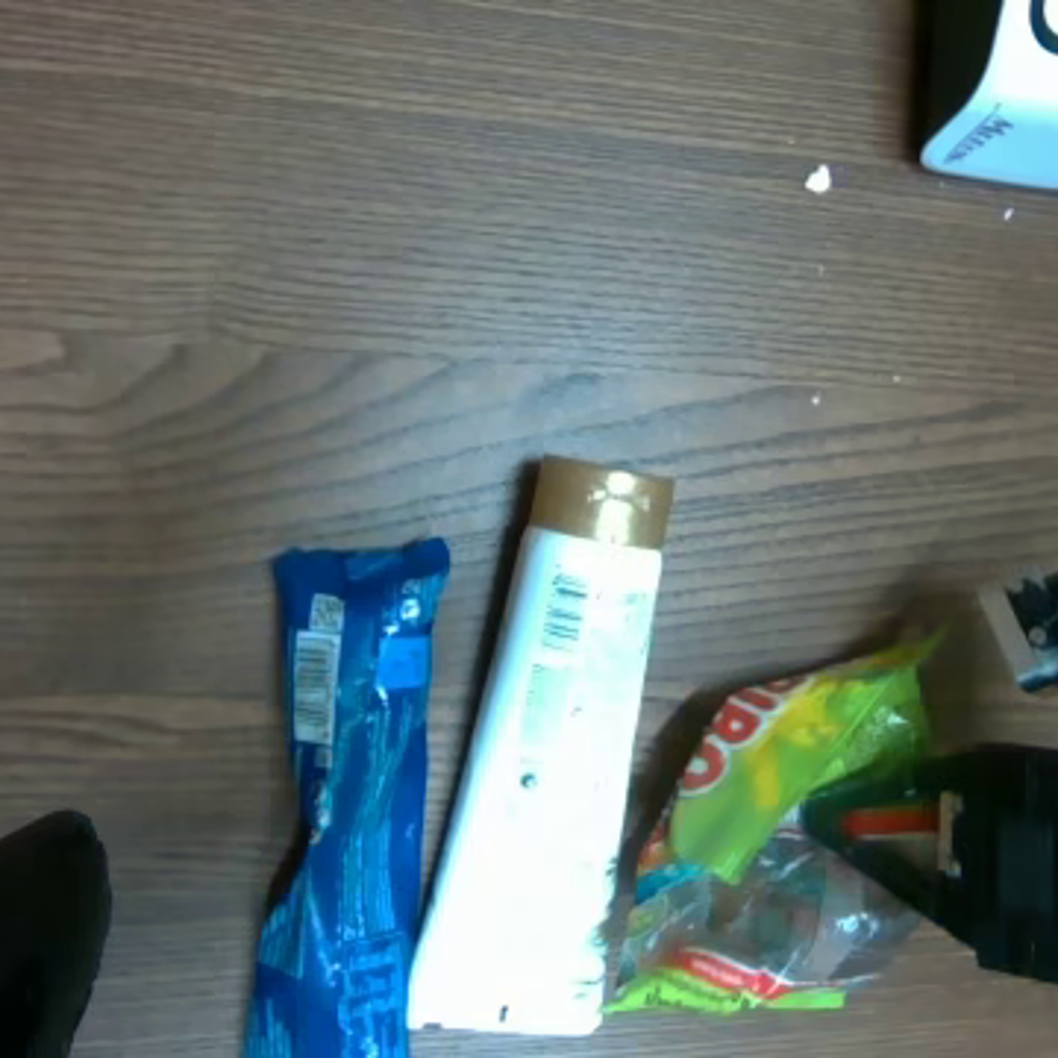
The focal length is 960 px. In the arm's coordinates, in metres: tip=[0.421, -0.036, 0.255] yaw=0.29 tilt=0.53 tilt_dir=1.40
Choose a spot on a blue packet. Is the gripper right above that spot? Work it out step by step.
Blue packet: at (360, 598)
Going straight down, the gripper lands at: (419, 639)
Error right in the image ≈ -0.019 m
Error up in the image ≈ 0.013 m
Image right, in the arm's axes = (cos(yaw), sin(yaw)) = (cos(0.29), sin(0.29)) = (0.958, 0.286)
Image up, in the arm's axes = (-sin(yaw), cos(yaw)) = (-0.286, 0.958)
Move = error right * image right + error up * image up = -0.019 * (0.958, 0.286) + 0.013 * (-0.286, 0.958) = (-0.022, 0.007) m
Target = tip + move = (0.421, -0.036) + (-0.022, 0.007) = (0.399, -0.029) m
Distance to move = sqrt((-0.022)^2 + 0.007^2) = 0.023 m
Lined up (within 0.02 m)? 0.023 >= 0.02, so no
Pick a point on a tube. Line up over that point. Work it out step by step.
Tube: at (509, 956)
Going straight down, the gripper lands at: (419, 639)
Error right in the image ≈ 0.035 m
Error up in the image ≈ -0.118 m
Image right, in the arm's axes = (cos(yaw), sin(yaw)) = (cos(0.29), sin(0.29)) = (0.958, 0.286)
Image up, in the arm's axes = (-sin(yaw), cos(yaw)) = (-0.286, 0.958)
Move = error right * image right + error up * image up = 0.035 * (0.958, 0.286) + (-0.118) * (-0.286, 0.958) = (0.067, -0.103) m
Target = tip + move = (0.421, -0.036) + (0.067, -0.103) = (0.488, -0.139) m
Distance to move = sqrt(0.067^2 + (-0.103)^2) = 0.123 m
Lined up to begin with (within 0.02 m)? 0.123 >= 0.02, so no
